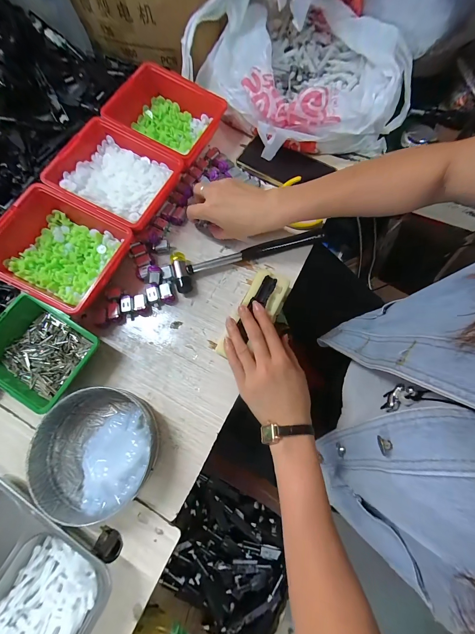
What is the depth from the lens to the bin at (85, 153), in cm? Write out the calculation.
Edges: (64, 146), (164, 202)
Actual span across the view ~ 18.6 cm
Apparent span = sqrt((164 - 64)**2 + (202 - 146)**2) = 115 px
Focal length ~ 260 px
Distance from the camera = focal length * actual span / apparent span = 260 * 18.6 / 115 = 42.1 cm
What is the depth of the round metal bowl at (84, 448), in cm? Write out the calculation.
Edges: (90, 387), (90, 525)
Actual span across the view ~ 16.8 cm
Apparent span = 525 - 387 = 138 px
Distance from the camera = focal length * actual span / apparent span = 260 * 16.8 / 138 = 31.7 cm
